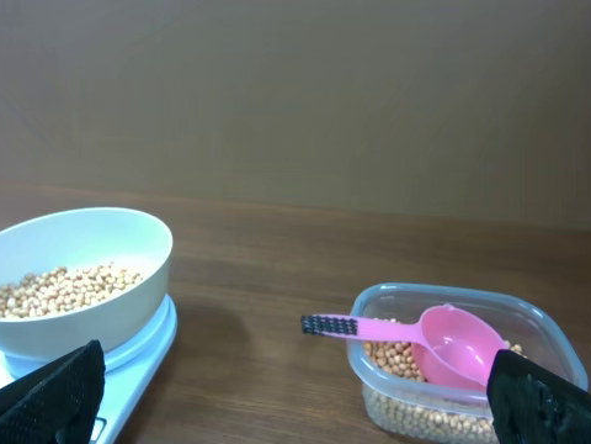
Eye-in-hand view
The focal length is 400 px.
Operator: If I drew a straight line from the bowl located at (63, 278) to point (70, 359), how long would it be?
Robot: 13.6 inches
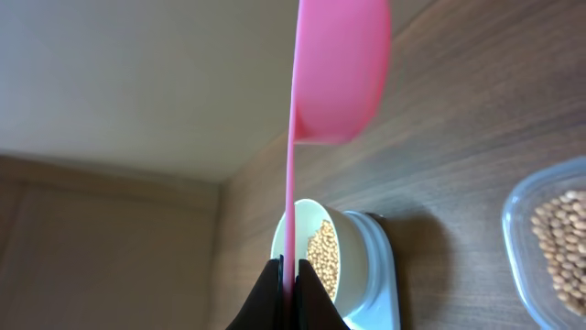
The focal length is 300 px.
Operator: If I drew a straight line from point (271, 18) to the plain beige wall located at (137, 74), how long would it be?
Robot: 11.6 inches
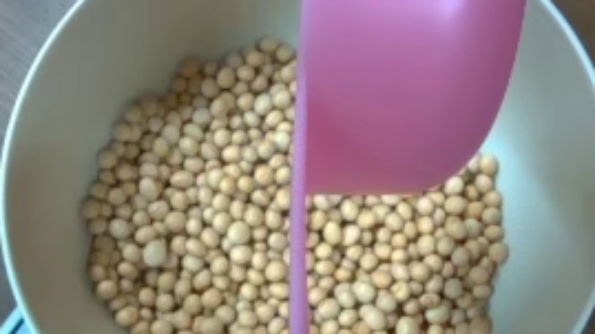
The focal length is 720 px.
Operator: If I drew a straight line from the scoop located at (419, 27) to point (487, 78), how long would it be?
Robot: 0.6 inches
